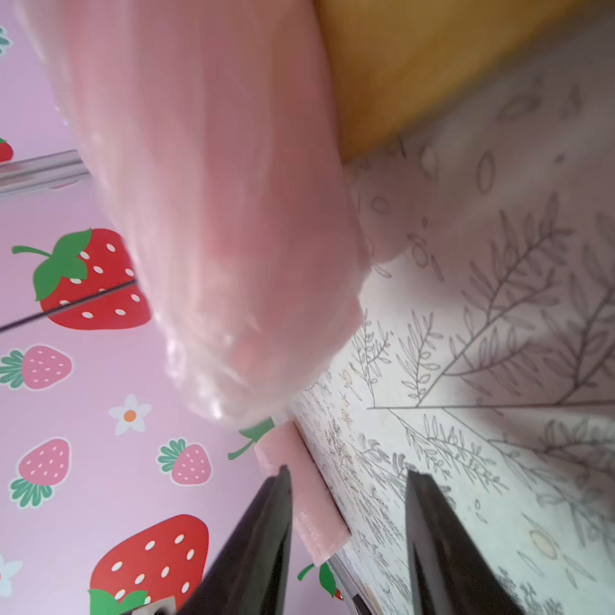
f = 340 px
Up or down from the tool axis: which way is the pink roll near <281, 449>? Move the gripper down.
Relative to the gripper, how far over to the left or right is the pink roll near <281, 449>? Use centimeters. Just about 7.2 centimeters left.
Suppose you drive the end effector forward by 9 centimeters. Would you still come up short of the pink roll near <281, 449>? Yes.
